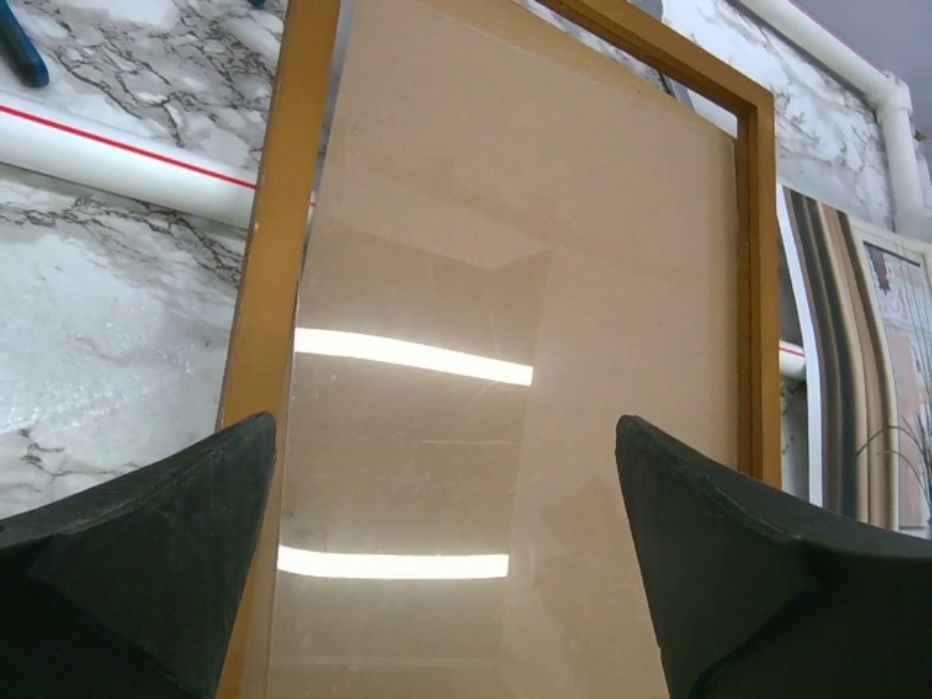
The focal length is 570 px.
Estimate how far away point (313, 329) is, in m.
0.24
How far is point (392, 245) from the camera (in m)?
0.27
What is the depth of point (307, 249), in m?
0.25
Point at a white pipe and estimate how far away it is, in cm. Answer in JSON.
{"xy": [47, 141], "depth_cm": 20.7}
